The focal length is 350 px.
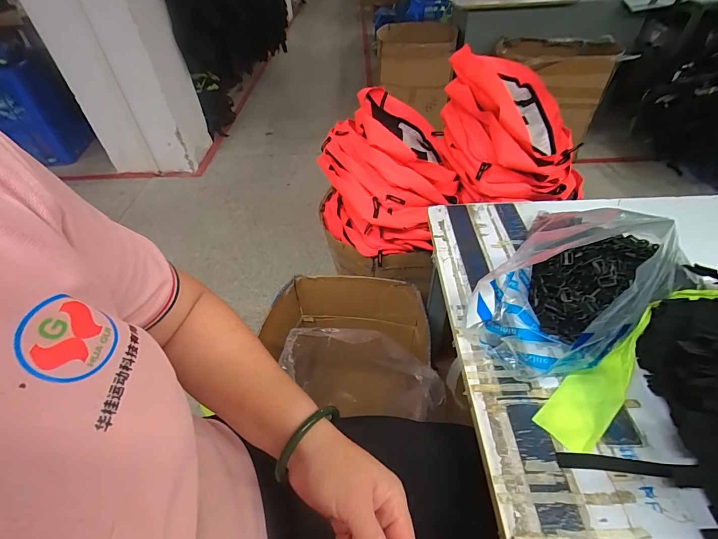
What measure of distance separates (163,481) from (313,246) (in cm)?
182.0

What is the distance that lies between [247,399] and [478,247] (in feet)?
1.516

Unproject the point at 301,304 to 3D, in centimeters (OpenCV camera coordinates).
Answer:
(-17.7, 10.8, 108.3)

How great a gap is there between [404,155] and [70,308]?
753 mm

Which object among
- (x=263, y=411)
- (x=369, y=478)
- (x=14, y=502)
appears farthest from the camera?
(x=263, y=411)

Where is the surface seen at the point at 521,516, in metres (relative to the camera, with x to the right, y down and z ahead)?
(0.154, 0.234, 0.332)

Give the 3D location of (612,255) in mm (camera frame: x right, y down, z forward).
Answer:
(373, -20, 515)

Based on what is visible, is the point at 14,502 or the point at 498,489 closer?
the point at 14,502

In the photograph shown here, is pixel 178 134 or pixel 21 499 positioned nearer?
pixel 21 499

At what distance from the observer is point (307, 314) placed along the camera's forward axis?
1.121 m

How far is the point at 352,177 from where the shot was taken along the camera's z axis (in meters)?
0.886

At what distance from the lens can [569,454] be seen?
36.8 cm

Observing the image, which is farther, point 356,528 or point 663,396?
point 663,396

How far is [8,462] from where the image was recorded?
0.152 meters

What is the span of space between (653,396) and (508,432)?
187 mm

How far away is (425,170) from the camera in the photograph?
879 mm

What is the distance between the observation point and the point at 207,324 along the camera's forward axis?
34.1cm

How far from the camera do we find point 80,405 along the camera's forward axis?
18.4cm

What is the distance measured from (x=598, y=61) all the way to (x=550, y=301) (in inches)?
97.46

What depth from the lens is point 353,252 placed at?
1039 millimetres

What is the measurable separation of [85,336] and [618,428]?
49.6 centimetres

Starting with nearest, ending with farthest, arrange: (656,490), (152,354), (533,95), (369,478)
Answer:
(152,354), (369,478), (656,490), (533,95)

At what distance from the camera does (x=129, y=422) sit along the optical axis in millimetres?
202
